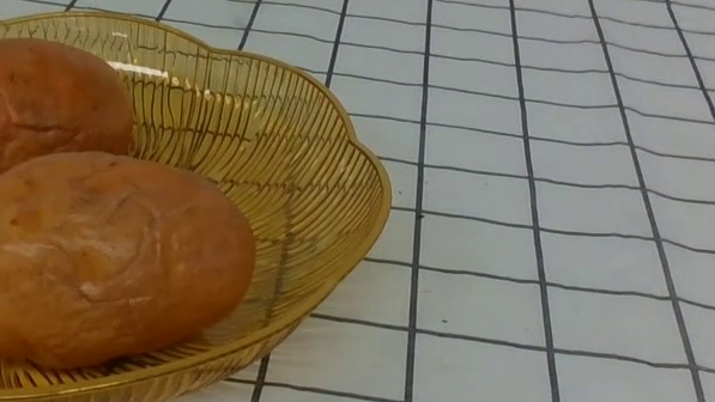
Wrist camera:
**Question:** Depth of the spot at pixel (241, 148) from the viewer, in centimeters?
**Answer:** 46.6 cm

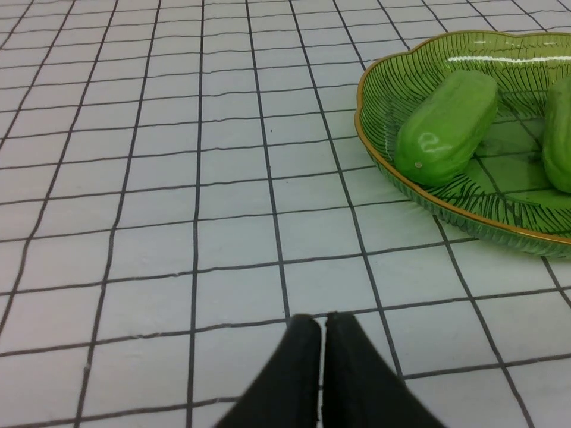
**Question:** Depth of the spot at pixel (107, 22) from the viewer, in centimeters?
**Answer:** 55.8 cm

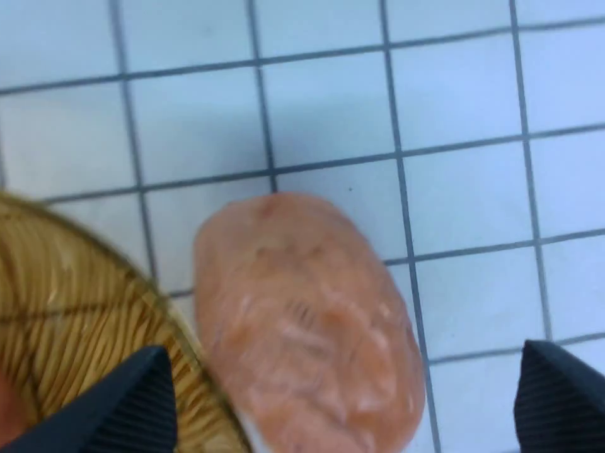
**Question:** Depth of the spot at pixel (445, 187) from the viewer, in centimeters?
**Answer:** 20.7 cm

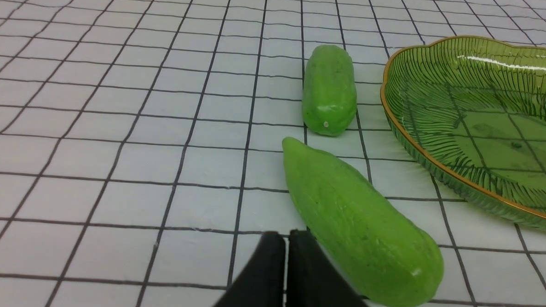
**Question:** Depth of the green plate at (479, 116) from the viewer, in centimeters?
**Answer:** 37.3 cm

